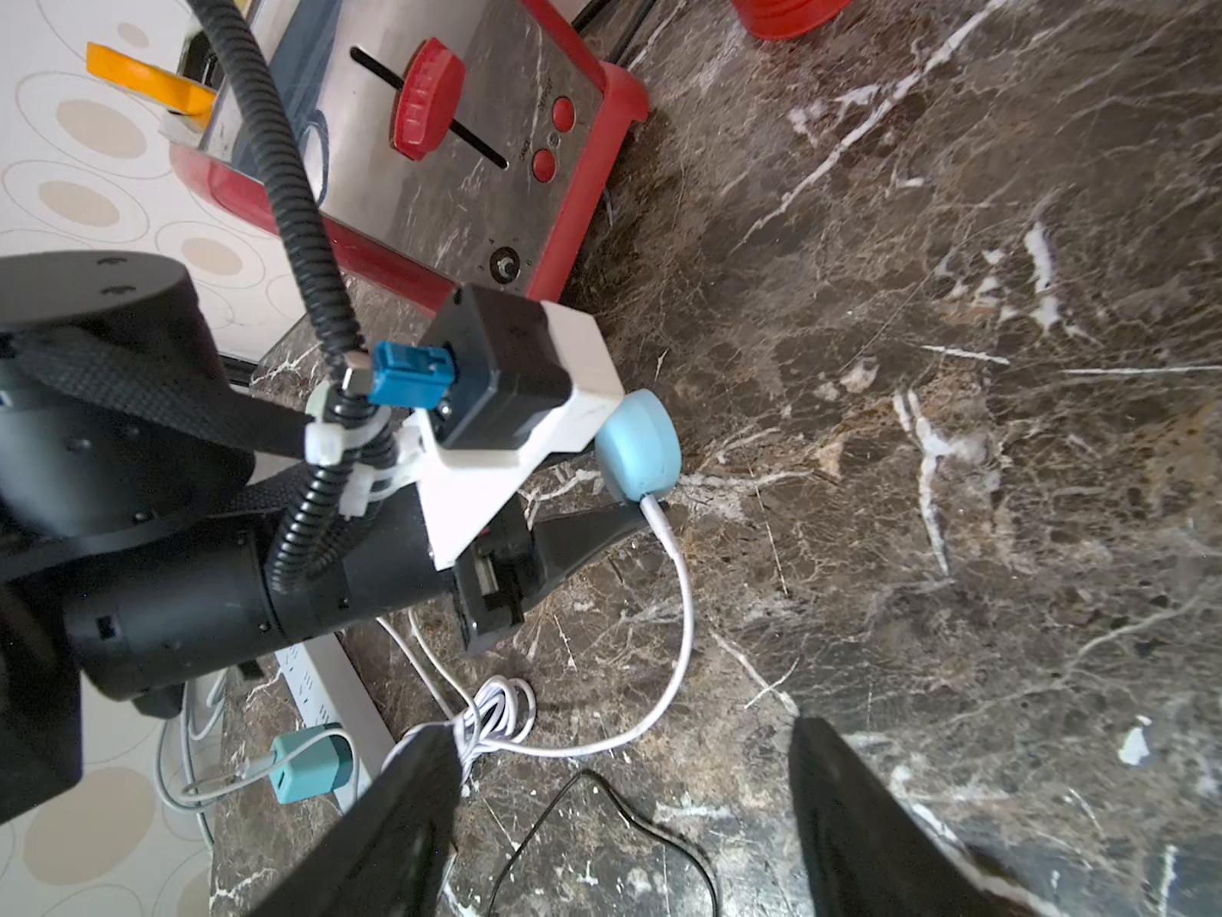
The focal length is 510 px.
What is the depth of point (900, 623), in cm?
20.7
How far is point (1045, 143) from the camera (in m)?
0.199
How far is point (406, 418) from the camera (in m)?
0.142
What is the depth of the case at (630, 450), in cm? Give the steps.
Physical size: about 3.7 cm
Opposite edges: (598, 463), (675, 433)
Size in pixels = sqrt((675 - 598)^2 + (463 - 433)^2) = 83 px
Depth = focal length * physical size / size in pixels = 510 * 3.7 / 83 = 22.7 cm
